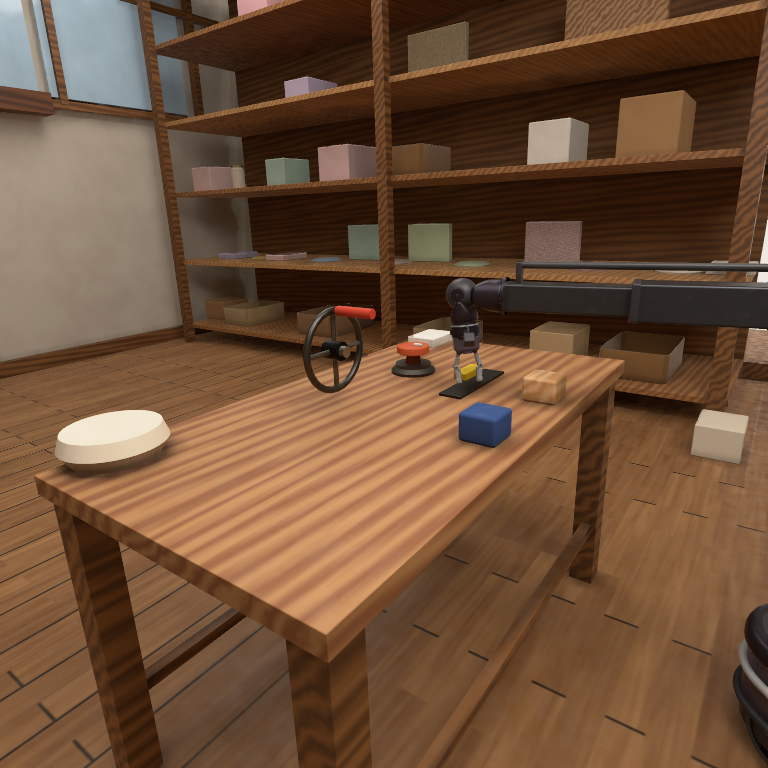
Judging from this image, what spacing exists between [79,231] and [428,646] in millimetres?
4631

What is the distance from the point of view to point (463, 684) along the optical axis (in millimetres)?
1391

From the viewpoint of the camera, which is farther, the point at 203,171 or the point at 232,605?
the point at 203,171

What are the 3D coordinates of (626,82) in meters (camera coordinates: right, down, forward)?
(1.542, -1.917, 3.481)

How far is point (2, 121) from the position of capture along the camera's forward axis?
161.76 inches

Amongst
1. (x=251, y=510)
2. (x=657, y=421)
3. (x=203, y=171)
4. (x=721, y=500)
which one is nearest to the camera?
(x=251, y=510)

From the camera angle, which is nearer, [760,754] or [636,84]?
[760,754]

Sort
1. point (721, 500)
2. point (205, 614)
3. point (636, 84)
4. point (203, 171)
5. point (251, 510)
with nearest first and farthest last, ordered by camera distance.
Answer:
point (251, 510) → point (205, 614) → point (721, 500) → point (636, 84) → point (203, 171)

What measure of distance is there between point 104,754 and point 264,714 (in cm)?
35.6

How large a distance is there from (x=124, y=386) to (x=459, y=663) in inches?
132.69

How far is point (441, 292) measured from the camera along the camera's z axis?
15.305ft

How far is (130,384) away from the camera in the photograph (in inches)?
159.01

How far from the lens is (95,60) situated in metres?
4.513

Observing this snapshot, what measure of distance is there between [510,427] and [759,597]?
1210 millimetres

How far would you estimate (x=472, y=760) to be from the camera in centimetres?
119.8

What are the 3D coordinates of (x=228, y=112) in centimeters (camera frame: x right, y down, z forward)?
(-122.1, -213.2, 429.9)

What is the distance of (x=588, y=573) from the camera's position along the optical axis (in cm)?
173.9

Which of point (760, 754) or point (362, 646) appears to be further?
point (760, 754)

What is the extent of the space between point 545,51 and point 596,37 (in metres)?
0.258

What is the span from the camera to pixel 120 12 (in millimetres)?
4615

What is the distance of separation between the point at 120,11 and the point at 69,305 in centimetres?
251.3

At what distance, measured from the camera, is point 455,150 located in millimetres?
4263

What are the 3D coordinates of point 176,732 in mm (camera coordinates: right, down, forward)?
(-487, 819, 1286)
